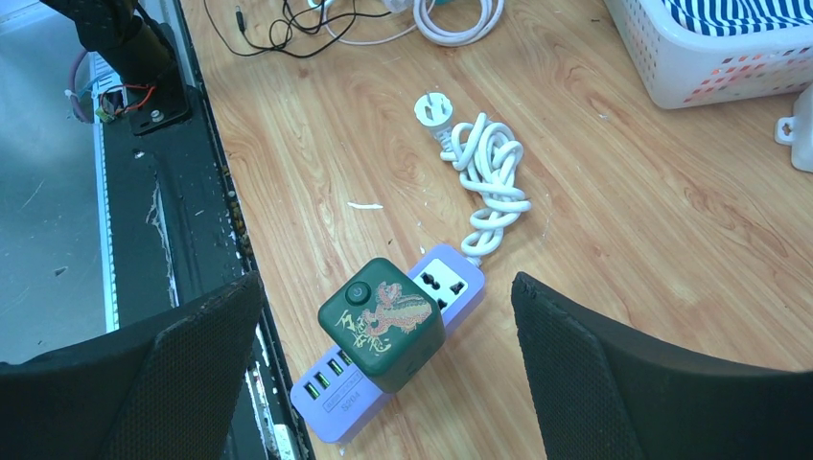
Prompt: How far is the purple power strip from the closed-fingertip point along each camera axis (x right, y down, z forward)? Report x, y, z in centimetres, measured from the fingertips.
Response: (-3.7, 10.2, 12.2)

